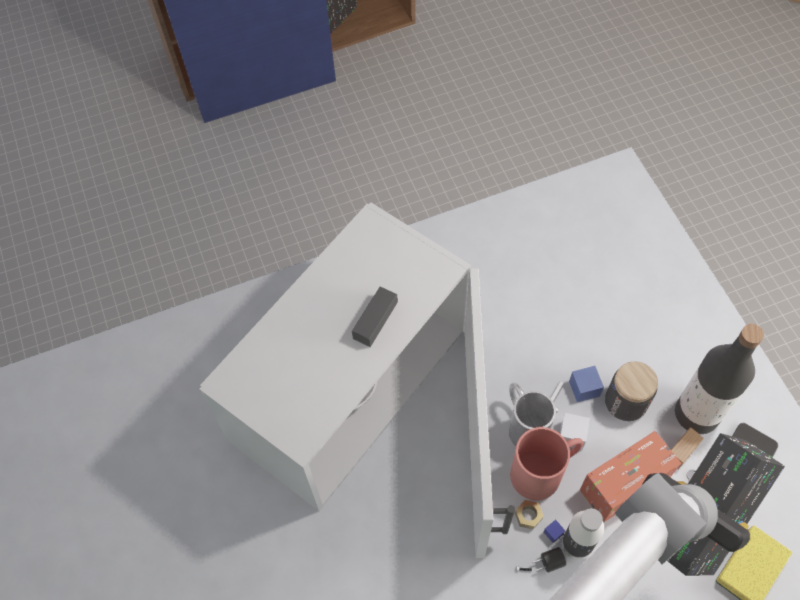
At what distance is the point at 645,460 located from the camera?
144.6 cm

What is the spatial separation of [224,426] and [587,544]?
0.581 metres

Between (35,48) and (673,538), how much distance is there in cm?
256.0

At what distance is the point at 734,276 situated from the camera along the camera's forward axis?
94.64 inches

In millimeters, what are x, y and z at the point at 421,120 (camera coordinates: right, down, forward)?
(61, -510, 2668)

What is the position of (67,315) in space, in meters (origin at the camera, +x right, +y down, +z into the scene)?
(-0.850, 0.040, 2.398)

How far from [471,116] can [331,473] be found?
1.436 m

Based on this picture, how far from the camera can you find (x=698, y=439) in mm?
1508

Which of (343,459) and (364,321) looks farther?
(343,459)

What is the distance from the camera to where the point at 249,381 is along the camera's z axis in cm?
137.0

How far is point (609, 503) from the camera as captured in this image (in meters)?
1.416

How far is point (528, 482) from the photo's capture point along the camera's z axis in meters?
1.437

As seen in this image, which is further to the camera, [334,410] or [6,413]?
[6,413]

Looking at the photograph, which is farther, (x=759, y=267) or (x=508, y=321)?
(x=759, y=267)

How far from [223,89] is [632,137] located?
3.756 ft

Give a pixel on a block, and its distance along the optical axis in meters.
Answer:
(687,445), 1.504 meters

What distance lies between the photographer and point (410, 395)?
1.583m

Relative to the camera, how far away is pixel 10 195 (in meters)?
2.580
